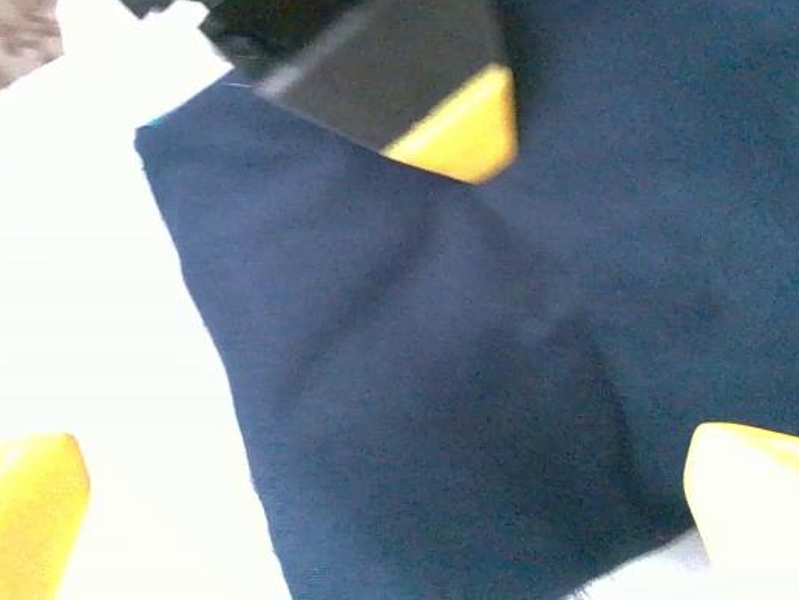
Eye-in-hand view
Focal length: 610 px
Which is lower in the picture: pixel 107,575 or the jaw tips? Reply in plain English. In the picture, pixel 107,575 appears lower than the jaw tips.
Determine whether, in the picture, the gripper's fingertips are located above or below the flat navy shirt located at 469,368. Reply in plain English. The gripper's fingertips appear below the flat navy shirt located at 469,368 in the picture.
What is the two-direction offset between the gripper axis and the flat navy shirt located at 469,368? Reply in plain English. The gripper should go 2.6 cm to the right and 4.1 cm down.
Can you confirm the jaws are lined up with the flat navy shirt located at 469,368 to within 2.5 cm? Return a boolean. False
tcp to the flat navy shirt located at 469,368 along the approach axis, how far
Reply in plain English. Looks like 7.4 cm.
